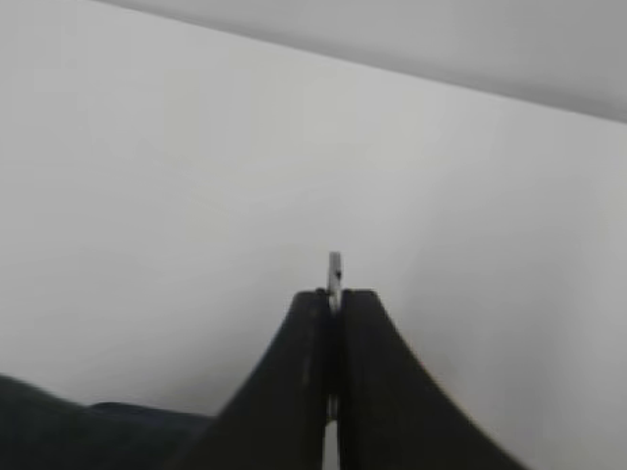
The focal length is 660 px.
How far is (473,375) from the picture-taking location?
0.27m

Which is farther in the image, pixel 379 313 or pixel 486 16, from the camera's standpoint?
pixel 486 16

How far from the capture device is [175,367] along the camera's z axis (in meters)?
0.28

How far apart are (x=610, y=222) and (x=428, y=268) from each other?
8.4 cm

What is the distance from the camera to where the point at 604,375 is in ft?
0.86

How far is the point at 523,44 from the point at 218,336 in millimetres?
211

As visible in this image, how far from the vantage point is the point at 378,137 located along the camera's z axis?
0.32 m

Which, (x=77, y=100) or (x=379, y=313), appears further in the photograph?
(x=77, y=100)

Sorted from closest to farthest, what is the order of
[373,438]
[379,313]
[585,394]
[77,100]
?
[373,438] → [379,313] → [585,394] → [77,100]

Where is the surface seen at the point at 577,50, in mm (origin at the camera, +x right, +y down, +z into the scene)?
(134, -93, 329)

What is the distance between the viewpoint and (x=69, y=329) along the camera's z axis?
0.29m

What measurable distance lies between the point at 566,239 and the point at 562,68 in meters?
0.10

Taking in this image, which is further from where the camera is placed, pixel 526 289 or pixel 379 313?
pixel 526 289

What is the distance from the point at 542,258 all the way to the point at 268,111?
14.9 centimetres

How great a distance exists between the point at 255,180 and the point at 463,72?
0.14m

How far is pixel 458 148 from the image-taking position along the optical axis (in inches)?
12.47

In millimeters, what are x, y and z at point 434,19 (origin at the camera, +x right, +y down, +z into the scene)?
(63, -112, 339)

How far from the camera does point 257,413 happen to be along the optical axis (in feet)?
0.27

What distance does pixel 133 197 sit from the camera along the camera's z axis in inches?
12.39

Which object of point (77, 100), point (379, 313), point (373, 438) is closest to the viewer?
point (373, 438)

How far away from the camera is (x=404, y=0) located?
334 millimetres

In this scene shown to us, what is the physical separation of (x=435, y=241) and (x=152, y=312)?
0.13m

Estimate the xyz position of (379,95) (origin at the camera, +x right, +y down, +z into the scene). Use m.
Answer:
(0.034, -0.071, 0.335)
